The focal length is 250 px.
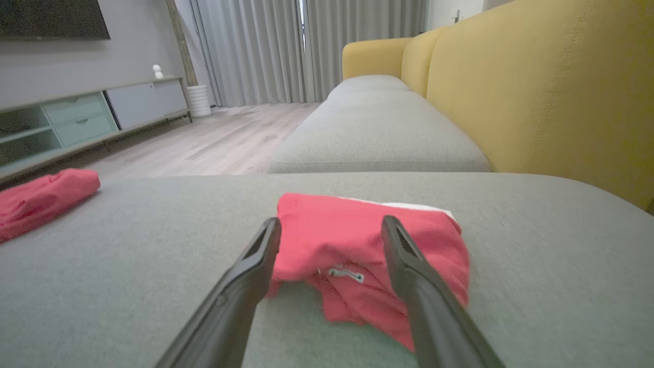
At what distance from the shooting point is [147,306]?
21.4cm

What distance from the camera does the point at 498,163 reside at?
590 millimetres

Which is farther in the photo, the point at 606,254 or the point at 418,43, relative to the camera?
the point at 418,43

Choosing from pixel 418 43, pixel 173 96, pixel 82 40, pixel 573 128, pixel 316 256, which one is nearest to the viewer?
pixel 316 256

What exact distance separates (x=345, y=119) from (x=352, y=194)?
53.7 cm

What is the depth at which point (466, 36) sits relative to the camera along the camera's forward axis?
0.856m

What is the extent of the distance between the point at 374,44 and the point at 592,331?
9.338ft

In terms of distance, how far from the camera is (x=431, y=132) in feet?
2.236

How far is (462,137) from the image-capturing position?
0.669 metres

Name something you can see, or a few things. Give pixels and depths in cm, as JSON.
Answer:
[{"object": "low cabinet", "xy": [102, 110], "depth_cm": 187.5}, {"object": "garment", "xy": [332, 246], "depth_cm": 16.1}]

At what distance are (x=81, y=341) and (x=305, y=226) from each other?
0.202 meters

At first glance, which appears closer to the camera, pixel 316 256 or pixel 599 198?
pixel 316 256

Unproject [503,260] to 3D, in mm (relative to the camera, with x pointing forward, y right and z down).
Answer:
(231, 163, 52)

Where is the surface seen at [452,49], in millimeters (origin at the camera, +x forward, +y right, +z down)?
(994, 504, -623)

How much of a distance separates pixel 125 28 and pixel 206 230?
3273 mm

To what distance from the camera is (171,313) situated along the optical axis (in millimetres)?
206

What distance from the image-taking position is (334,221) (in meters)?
0.195

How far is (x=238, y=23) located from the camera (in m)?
3.239
